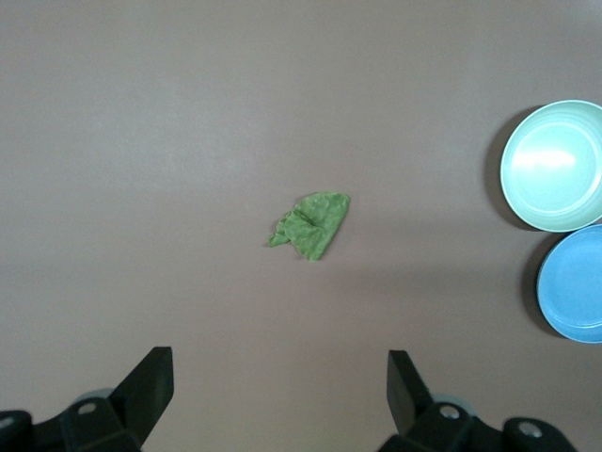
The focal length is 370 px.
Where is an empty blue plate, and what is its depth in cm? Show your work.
Location: (575, 282)
Opposite edges: (569, 235), (569, 338)
Span in the image = 338 − 235 = 103 px
Physical span ≈ 17.2 cm
Distance from the camera = focal length × physical span / span in the image = 370 × 17.2 / 103 = 61.8 cm
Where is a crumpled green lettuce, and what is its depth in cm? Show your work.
Location: (312, 224)
Opposite edges: (290, 210), (334, 235)
Span in the image = √((334 − 290)² + (235 − 210)²) = 51 px
Physical span ≈ 8.0 cm
Distance from the camera = focal length × physical span / span in the image = 370 × 8.0 / 51 = 58.0 cm
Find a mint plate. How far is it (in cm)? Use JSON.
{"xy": [556, 166], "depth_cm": 56.4}
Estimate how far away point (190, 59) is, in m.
0.553
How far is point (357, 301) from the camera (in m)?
0.606
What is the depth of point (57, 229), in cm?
58.8
